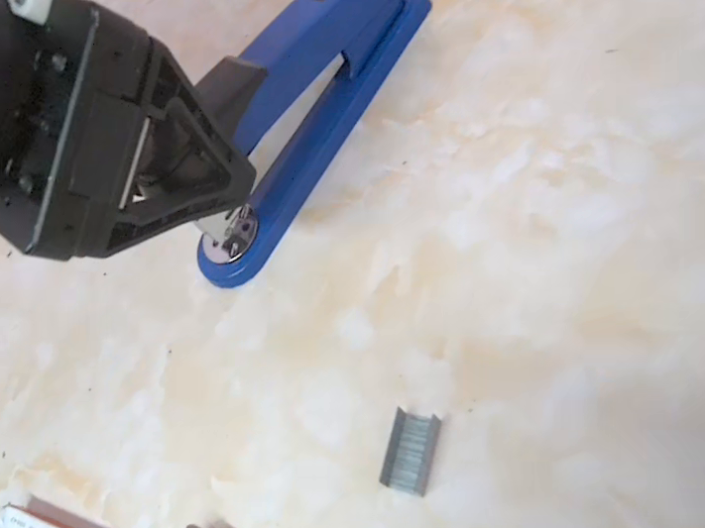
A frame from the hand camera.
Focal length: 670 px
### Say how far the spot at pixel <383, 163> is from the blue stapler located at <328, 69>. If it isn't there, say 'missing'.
1.7 inches

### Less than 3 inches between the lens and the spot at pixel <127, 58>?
No

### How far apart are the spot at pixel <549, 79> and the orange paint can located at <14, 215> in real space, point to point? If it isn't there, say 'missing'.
missing

